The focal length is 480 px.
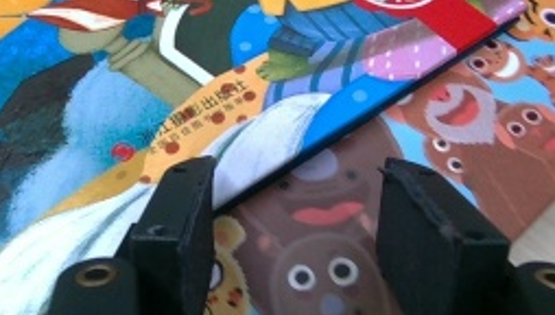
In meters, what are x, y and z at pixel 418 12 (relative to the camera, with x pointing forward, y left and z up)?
(0.138, -0.040, 0.042)

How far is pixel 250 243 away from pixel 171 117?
3.5 centimetres

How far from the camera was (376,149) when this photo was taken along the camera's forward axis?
0.398 ft

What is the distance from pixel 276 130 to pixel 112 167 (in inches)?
1.44

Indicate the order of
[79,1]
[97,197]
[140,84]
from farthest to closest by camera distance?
1. [79,1]
2. [140,84]
3. [97,197]

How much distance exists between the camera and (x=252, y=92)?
11.5 cm

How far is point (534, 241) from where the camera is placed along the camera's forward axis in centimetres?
15.0

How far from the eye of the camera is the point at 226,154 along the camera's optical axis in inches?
4.03

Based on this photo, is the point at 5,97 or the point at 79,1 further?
the point at 79,1

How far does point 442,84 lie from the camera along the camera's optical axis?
0.13 metres

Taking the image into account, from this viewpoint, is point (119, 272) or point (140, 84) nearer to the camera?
point (119, 272)

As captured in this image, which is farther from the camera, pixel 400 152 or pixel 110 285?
pixel 400 152

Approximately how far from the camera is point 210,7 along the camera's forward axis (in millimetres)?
139

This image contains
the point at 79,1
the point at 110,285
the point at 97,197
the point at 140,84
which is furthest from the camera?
the point at 79,1

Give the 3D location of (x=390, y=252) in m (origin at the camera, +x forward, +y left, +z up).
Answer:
(0.095, -0.022, -0.019)

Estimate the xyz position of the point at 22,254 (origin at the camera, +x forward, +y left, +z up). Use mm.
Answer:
(89, 49, -19)

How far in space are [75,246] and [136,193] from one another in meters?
0.02

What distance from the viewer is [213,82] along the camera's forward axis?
118mm

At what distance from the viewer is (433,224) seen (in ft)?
0.23

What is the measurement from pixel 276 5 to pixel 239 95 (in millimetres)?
40

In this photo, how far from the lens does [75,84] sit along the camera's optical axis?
4.60 inches

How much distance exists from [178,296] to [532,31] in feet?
0.46
